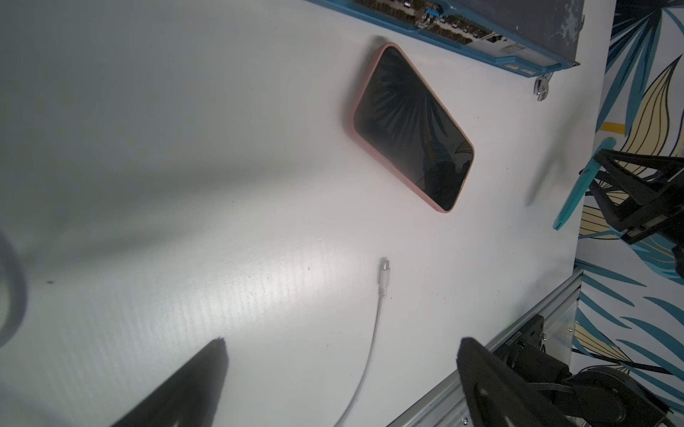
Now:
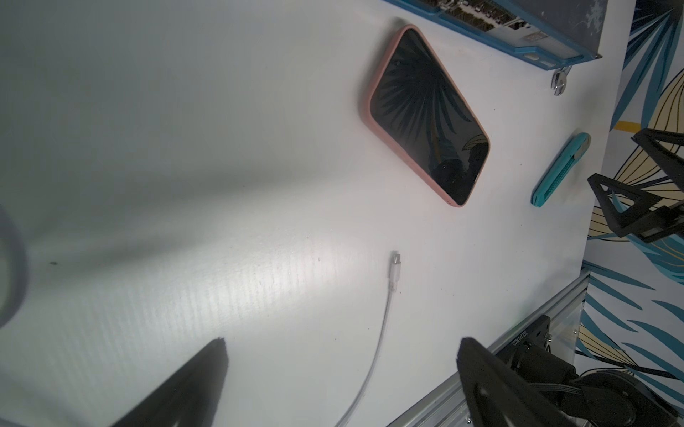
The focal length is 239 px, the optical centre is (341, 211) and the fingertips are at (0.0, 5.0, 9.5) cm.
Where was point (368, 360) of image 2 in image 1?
[361, 365]
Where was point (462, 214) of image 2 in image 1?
[450, 219]
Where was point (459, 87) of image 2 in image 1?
[441, 99]
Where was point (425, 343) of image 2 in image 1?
[419, 346]
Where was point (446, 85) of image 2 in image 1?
[428, 97]
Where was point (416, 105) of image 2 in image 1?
[399, 117]
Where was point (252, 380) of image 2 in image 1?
[247, 387]
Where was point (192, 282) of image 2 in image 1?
[184, 295]
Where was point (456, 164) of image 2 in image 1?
[448, 166]
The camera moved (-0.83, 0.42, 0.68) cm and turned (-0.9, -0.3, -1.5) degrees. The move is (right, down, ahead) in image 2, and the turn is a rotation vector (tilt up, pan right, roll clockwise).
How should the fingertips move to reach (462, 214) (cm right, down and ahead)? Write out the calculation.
Match in image 1: (450, 219)
Lens distortion: small
Without the rotation = (450, 219) rotated by (0.9, 0.3, 1.5) degrees = (451, 218)
Shift in x = 451 - 462 = -11 px
Pixels from centre = 451 - 341 = 110 px
Depth = (focal length * move right - pixels from centre * move ahead) / shift = (239 * (-0.83) - 110 * 0.68) / (-11) = (-198.37 - 74.8) / (-11) = -273.17 / (-11) = 24.8 cm
Right of the camera = (x - centre x) * depth / focal length = (462 - 341) * 24.8 / 239 = 12.6 cm
Down from the camera = (y - centre y) * depth / focal length = (214 - 211) * 24.8 / 239 = 0.3 cm
Offset = (right, down, depth) - fingertips = (12.6, 0.3, 24.8) - (0.0, 5.0, 9.5) = (12.6, -4.7, 15.3) cm
Would closing now pinch that exact spot? no
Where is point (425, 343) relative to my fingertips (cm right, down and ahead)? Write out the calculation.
Match in image 1: (419, 346)
Lens distortion: small
Without the rotation = (419, 346) rotated by (0.9, 0.3, 1.5) degrees = (416, 343)
Shift in x = 416 - 425 = -9 px, too small to triangulate
Depth: about 26.3 cm
Right of the camera: about 9.2 cm
Down from the camera: about 13.6 cm
Offset = (right, down, depth) - fingertips = (9.2, 13.6, 26.3) - (0.0, 5.0, 9.5) = (9.2, 8.6, 16.8) cm
Would closing now pinch that exact spot? no
